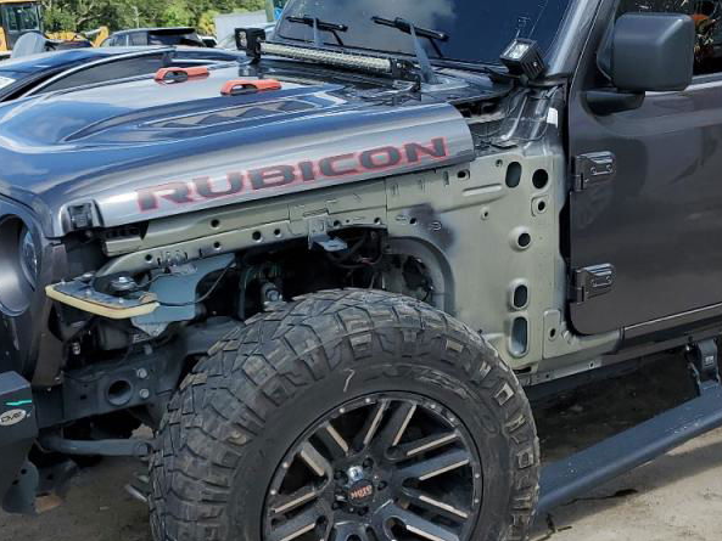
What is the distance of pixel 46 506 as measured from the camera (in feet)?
12.4

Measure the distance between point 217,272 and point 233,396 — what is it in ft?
1.41

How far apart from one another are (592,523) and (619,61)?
1591 mm

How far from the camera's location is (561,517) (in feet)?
14.9

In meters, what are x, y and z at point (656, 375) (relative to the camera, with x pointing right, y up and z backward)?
(1.35, -0.48, -6.06)

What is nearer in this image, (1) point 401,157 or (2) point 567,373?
(1) point 401,157

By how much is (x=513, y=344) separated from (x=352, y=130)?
883 millimetres

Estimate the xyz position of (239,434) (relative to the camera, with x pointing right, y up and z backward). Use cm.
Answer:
(-30, -40, -334)

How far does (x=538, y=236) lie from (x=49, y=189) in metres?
1.42

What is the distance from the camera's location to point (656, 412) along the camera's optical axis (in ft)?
18.5

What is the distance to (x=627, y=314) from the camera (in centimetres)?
421

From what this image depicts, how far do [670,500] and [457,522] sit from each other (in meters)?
1.22

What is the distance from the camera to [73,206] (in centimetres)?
331

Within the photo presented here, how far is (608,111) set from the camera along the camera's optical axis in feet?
13.1

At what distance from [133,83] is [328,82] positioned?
0.72 meters

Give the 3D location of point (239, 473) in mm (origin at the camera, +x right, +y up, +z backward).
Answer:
(-299, -502, -3357)

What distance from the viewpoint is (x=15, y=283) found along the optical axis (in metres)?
3.68

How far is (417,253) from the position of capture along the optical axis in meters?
3.85

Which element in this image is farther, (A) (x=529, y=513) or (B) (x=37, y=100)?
(B) (x=37, y=100)

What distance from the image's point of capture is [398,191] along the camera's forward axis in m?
3.70

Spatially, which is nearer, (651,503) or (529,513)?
(529,513)
